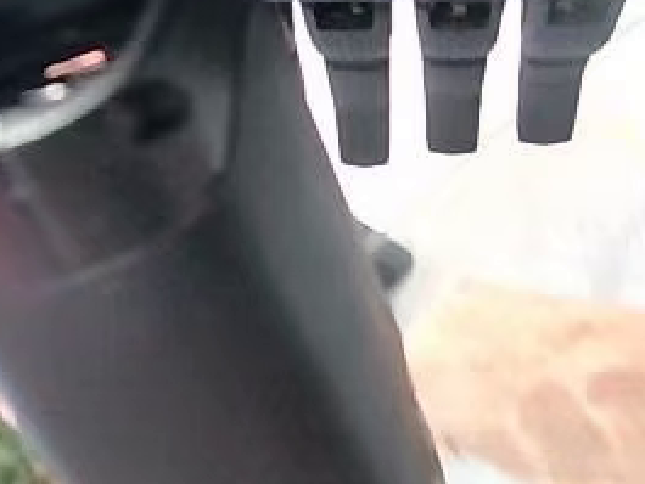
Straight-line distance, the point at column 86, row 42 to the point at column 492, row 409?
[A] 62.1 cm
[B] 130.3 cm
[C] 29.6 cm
C
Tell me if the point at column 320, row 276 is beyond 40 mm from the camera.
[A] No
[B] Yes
B
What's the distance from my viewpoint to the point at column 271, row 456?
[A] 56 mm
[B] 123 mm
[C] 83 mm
C
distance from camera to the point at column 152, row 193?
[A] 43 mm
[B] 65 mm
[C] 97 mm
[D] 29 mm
B
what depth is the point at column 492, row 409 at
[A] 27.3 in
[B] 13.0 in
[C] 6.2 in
B
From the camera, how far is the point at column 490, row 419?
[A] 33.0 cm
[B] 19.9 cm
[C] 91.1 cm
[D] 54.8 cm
A
